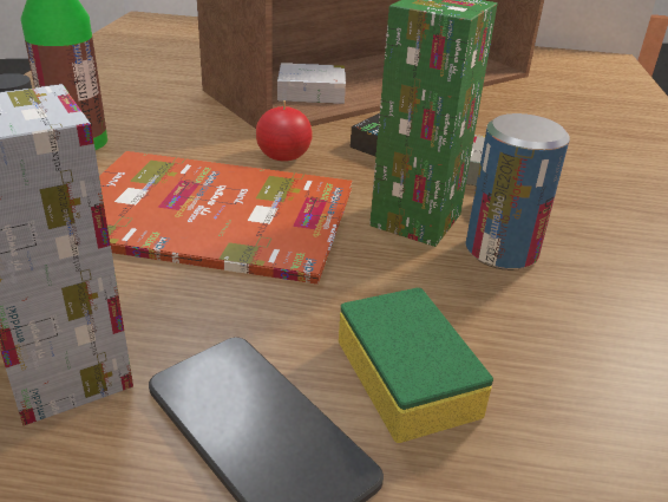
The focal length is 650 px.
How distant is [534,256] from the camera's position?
1.849 feet

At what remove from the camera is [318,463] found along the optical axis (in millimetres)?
382

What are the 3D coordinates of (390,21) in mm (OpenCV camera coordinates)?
(45, -182, 510)

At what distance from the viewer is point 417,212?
58.3 centimetres

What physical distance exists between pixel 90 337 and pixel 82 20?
1.308 ft

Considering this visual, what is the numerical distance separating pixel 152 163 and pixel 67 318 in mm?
330

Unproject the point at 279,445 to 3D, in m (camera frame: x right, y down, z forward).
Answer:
(-0.033, 0.116, 0.391)

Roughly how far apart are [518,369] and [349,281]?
15.3 cm

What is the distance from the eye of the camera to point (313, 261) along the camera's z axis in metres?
0.548

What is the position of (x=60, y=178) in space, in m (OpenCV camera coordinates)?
(-0.142, -0.037, 0.337)

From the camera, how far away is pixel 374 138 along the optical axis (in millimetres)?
733

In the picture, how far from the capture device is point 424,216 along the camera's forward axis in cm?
58.2

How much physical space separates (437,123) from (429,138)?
16 millimetres

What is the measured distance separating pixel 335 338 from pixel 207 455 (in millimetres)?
137

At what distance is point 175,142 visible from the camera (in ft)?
2.465

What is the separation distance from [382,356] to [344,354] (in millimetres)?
58

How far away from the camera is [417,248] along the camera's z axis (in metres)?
0.590

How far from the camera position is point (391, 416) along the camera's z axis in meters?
0.404
